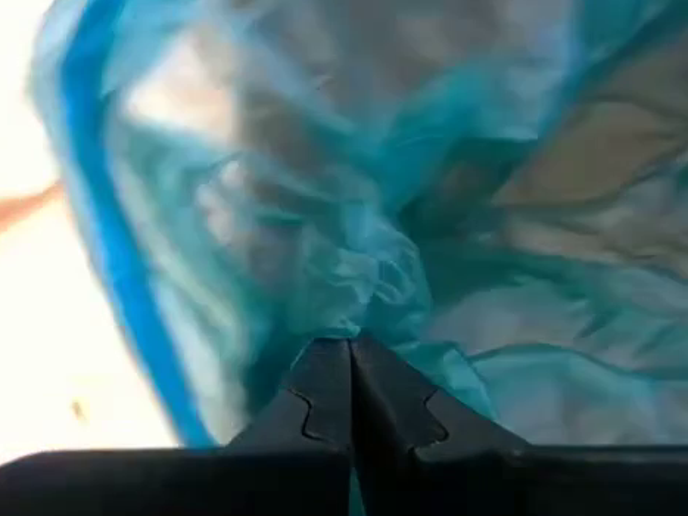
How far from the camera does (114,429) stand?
30.3 cm

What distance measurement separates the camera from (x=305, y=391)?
2.80 inches

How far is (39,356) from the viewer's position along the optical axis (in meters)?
0.302

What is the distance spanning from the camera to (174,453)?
0.112 ft

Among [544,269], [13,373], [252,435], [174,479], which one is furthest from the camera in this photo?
[13,373]

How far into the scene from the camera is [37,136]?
1.073ft

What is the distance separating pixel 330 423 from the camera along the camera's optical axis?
63mm

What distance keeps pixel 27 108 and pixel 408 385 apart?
0.372 metres

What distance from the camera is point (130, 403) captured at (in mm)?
308

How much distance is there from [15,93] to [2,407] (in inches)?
8.74

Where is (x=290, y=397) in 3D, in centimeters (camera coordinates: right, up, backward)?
(-0.8, -2.0, -6.9)

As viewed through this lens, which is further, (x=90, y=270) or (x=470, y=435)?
(x=90, y=270)

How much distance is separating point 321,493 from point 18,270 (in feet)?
1.159

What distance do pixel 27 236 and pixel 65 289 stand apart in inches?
1.84

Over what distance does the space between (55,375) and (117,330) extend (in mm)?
49

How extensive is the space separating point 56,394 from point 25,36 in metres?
0.264

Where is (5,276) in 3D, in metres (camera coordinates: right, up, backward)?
(-0.232, -0.013, -0.307)

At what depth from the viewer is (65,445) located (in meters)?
0.295

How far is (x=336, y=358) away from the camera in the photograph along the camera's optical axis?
3.34 inches

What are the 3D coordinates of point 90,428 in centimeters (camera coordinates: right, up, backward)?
(-16.8, -11.3, -30.0)

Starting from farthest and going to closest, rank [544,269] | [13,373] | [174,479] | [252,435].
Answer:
[13,373]
[544,269]
[252,435]
[174,479]

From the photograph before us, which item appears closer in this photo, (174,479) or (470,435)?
(174,479)
